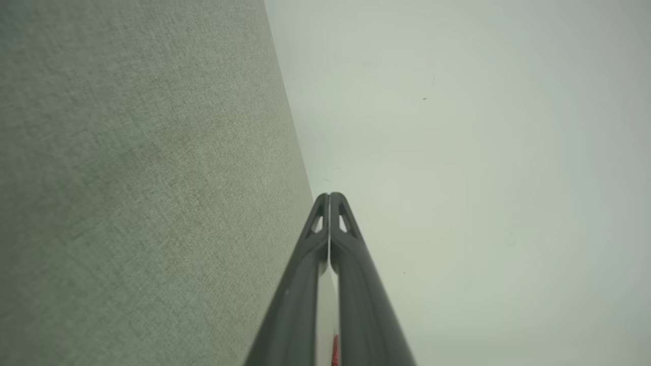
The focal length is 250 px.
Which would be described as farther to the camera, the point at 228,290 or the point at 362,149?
the point at 362,149

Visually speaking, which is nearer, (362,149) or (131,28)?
(131,28)

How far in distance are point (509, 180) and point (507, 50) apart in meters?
0.265

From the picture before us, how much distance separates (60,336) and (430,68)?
23.01 inches

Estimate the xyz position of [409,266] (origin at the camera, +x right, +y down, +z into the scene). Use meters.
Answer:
(0.233, 0.204, 0.684)

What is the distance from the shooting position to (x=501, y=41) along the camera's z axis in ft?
1.449

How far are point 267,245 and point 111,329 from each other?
0.176 m

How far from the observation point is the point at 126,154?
133mm

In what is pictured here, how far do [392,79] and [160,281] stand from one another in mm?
503

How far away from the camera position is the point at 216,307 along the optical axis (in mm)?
194

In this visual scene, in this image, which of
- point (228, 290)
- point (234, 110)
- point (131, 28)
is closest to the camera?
point (131, 28)

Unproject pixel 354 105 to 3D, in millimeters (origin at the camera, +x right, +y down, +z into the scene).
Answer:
(60, -185, 516)

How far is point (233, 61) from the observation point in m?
0.258

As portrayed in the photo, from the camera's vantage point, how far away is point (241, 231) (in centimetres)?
23.7

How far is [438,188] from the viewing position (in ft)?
1.857

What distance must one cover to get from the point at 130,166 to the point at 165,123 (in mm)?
40

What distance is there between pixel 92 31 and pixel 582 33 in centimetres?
67.5

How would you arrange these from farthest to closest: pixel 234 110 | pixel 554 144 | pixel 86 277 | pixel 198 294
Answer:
pixel 554 144 > pixel 234 110 > pixel 198 294 > pixel 86 277

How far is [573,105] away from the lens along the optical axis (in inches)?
17.67

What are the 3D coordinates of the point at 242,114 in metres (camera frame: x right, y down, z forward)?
(-0.091, -0.086, 0.267)

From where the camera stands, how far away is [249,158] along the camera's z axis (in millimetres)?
270

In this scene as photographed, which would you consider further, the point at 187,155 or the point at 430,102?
the point at 430,102

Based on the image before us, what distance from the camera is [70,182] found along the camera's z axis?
0.107 metres
